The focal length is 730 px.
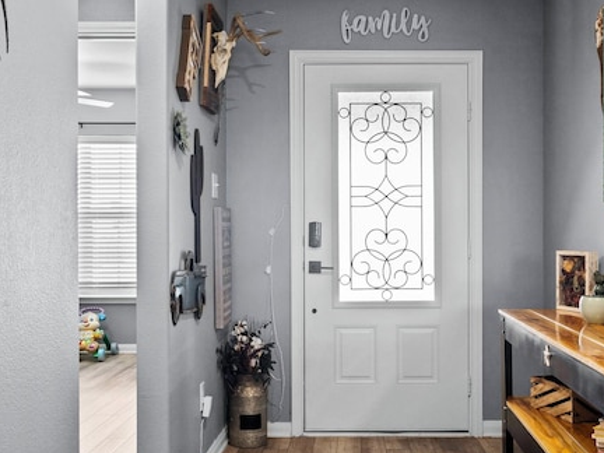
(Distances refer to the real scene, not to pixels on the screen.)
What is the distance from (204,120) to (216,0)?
74 centimetres

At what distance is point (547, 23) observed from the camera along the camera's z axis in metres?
4.07

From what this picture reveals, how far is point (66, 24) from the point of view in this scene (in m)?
1.82

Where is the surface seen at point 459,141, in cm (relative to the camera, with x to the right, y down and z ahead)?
(91, -49, 417)

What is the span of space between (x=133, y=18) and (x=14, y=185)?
249 cm

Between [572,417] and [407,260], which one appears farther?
[407,260]

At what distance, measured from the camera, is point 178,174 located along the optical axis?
311cm

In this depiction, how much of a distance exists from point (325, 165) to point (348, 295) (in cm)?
77

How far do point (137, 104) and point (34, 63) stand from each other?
1.33m

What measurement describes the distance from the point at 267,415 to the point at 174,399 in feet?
4.19

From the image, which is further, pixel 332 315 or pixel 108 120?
pixel 108 120

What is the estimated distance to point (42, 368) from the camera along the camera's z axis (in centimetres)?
168

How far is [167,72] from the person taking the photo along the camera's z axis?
2.95 m

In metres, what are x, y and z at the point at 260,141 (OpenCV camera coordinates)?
(-0.24, -0.49, 4.26)

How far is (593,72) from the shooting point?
3265 mm

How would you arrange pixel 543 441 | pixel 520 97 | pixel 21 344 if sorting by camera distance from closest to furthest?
pixel 21 344 < pixel 543 441 < pixel 520 97

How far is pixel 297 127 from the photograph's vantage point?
167 inches

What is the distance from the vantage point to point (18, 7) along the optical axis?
1576 millimetres

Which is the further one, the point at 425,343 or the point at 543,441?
the point at 425,343

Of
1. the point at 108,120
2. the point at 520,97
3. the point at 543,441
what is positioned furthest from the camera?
the point at 108,120

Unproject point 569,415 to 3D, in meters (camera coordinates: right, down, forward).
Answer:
(1.08, 0.76, 2.87)

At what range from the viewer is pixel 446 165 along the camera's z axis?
4.17 meters

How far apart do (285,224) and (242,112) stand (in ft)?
2.28
